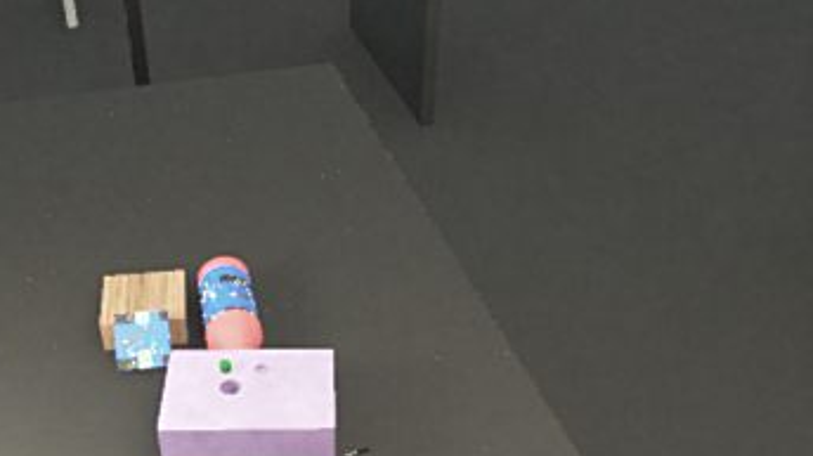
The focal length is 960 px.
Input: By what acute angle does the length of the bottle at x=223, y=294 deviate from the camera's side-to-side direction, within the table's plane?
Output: 75°
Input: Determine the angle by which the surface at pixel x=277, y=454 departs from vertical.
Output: 0°
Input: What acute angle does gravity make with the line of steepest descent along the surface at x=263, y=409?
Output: 90°
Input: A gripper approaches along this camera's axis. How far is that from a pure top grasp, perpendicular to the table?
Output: 56°
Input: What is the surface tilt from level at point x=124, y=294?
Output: 0°
